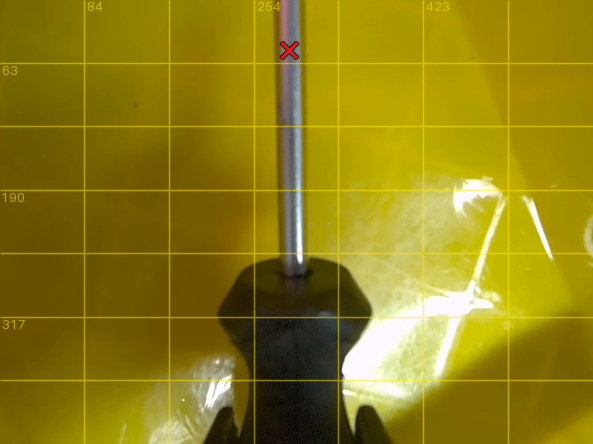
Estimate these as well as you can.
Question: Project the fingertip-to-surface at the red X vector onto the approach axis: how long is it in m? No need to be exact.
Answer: Roughly 0.01 metres ahead of the tips.

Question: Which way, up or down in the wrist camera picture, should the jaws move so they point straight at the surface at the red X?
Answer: The gripper should go up.

